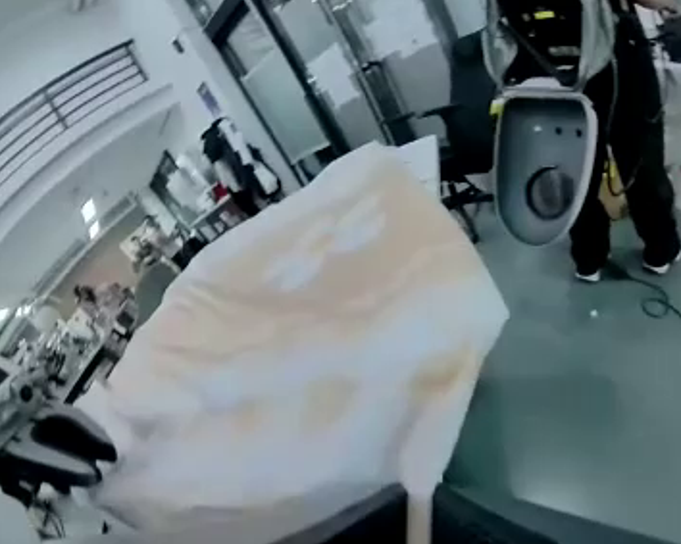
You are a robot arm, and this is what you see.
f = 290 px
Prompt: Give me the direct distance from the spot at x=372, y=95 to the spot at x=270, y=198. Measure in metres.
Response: 1.80

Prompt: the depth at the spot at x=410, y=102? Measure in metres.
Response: 2.62

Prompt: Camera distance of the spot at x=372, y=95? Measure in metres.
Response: 2.75

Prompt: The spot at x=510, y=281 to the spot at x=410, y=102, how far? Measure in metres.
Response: 2.18

